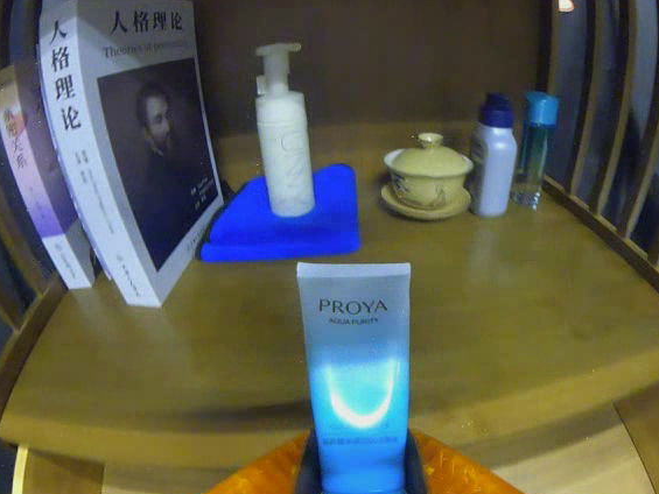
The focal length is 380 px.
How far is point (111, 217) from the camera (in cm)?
21.0
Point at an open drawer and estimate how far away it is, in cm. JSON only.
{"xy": [617, 470], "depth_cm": 23.9}
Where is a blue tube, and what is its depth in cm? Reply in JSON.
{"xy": [356, 388], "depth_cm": 11.7}
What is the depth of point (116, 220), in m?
0.21
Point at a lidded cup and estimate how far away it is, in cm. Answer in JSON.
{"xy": [427, 173], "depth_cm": 31.9}
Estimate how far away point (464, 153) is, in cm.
43.5
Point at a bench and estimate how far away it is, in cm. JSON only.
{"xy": [537, 330], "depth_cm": 24.2}
